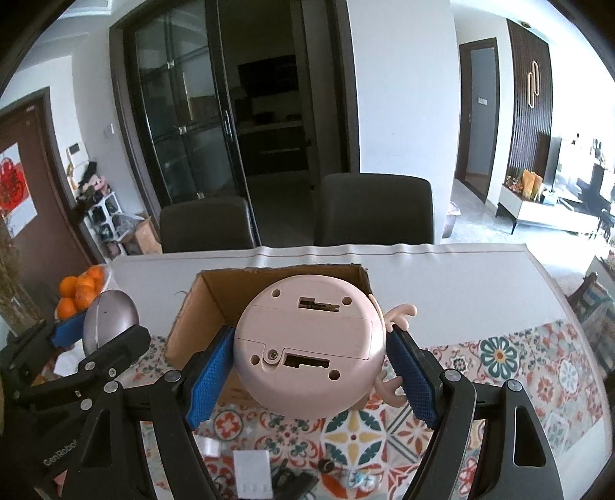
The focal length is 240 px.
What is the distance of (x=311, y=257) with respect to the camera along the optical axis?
57.2 cm

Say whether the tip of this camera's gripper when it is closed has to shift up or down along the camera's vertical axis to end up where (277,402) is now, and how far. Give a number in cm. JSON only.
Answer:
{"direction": "down", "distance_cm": 2.0}

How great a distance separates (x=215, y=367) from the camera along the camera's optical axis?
0.084 m

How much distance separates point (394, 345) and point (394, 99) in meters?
1.323

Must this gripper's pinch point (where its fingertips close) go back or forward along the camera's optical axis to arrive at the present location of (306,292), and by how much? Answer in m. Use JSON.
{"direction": "back", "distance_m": 0.022}

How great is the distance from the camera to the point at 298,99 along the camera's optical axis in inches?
102.11

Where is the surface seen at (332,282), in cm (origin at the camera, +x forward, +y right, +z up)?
(10.9, 1.0, -0.8)

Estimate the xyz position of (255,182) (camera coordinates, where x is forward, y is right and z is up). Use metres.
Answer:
(3.145, -0.792, 1.163)

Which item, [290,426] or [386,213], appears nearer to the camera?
[290,426]

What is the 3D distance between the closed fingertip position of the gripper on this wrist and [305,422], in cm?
24.4

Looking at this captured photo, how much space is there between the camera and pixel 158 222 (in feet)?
5.218

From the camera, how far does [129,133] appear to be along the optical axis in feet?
3.637

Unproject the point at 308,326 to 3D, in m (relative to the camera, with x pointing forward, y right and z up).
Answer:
(0.097, -0.001, -0.026)

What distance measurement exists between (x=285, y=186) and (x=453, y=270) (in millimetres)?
2682

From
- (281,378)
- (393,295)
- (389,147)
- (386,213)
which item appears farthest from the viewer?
(389,147)

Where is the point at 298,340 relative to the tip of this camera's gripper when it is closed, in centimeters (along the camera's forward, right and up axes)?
(-3.6, -0.6, 0.5)

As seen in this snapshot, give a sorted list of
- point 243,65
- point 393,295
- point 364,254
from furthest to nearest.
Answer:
point 243,65 > point 364,254 > point 393,295

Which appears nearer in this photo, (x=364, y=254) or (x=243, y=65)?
(x=364, y=254)

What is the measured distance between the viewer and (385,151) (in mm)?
1176

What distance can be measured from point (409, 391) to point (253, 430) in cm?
30.2

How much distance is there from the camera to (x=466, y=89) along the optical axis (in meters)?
2.079

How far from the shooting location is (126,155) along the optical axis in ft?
3.960

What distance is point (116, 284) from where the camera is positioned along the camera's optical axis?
0.534 m

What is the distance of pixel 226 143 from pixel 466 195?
9.170 feet

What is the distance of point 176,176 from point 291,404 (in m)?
1.840

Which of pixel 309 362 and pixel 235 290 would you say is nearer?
pixel 309 362

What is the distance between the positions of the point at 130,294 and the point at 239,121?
316.5 centimetres
